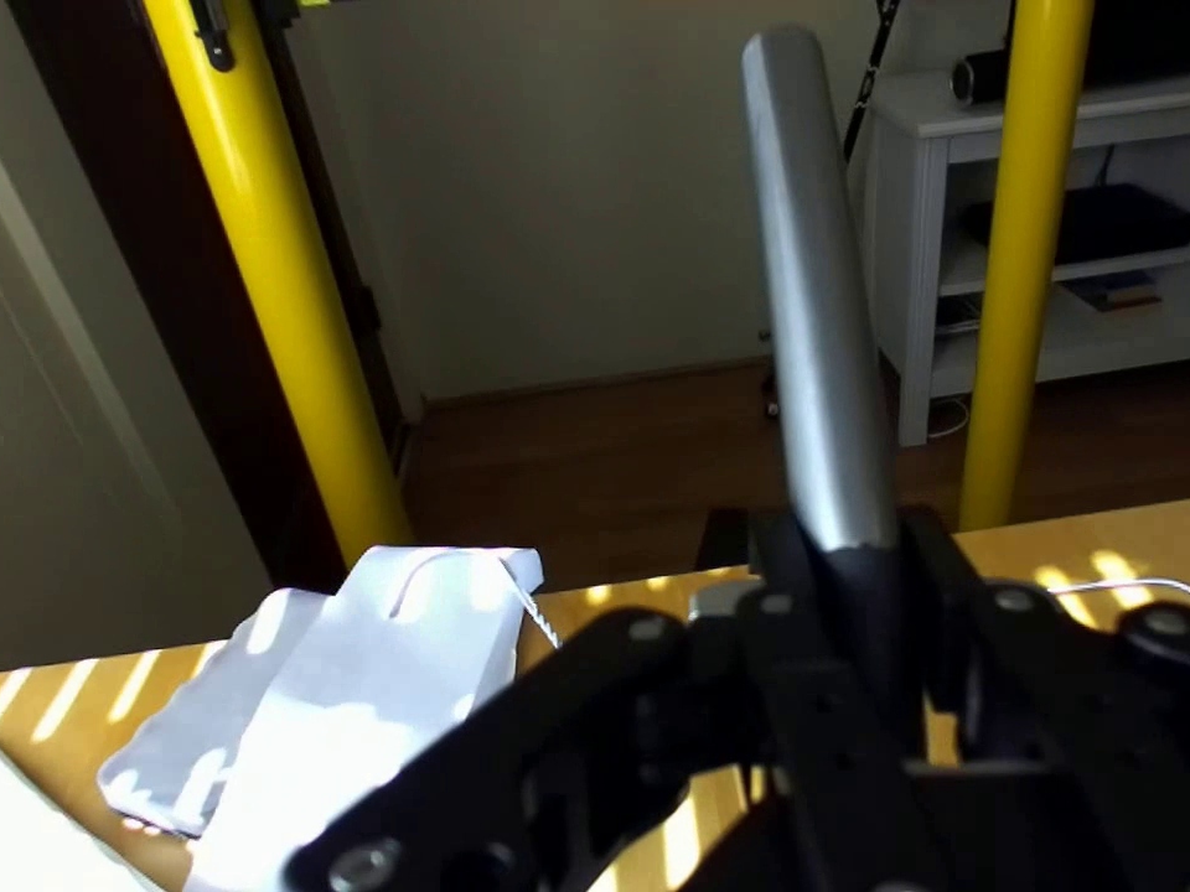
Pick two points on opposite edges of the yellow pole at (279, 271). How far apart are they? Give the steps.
Actual size: about 6.0 cm
Edge pixels: (246, 283), (326, 256)
Apparent size = sqrt((326 - 246)^2 + (283 - 256)^2) = 84 px
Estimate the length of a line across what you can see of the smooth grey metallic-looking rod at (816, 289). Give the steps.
Actual size: about 1.7 cm
Edge pixels: (769, 295), (863, 284)
Apparent size = sqrt((863 - 769)^2 + (295 - 284)^2) = 95 px
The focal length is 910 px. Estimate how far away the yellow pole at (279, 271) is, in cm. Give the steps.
Depth = focal length * actual size / apparent size = 910 * 6.0 / 84 = 65.0 cm
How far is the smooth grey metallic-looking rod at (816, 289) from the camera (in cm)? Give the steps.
Depth = focal length * actual size / apparent size = 910 * 1.7 / 95 = 16.3 cm
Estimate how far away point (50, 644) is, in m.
0.737
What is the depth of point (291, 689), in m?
0.337
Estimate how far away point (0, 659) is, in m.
0.680
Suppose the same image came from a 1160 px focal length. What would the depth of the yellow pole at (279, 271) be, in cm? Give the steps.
Depth = focal length * actual size / apparent size = 1160 * 6.0 / 84 = 82.9 cm
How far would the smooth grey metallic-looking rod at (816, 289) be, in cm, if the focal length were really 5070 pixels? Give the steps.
Depth = focal length * actual size / apparent size = 5070 * 1.7 / 95 = 90.7 cm
